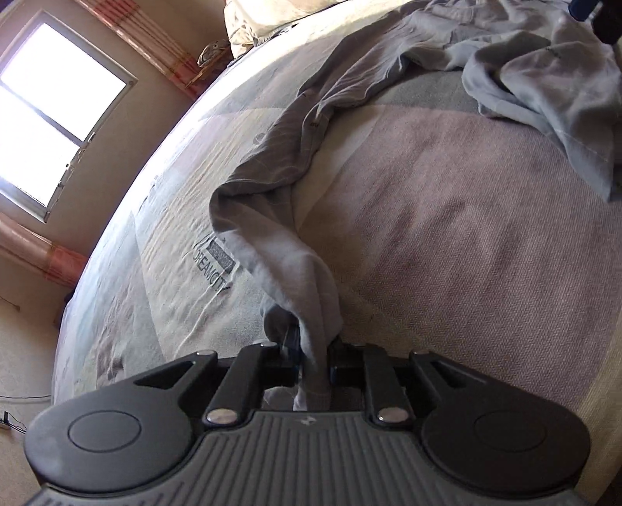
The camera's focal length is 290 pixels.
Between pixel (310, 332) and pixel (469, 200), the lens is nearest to pixel (310, 332).
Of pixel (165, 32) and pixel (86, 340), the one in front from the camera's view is pixel (86, 340).
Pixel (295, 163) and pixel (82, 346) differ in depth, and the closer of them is pixel (295, 163).
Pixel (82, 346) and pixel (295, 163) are 71.7cm apart.
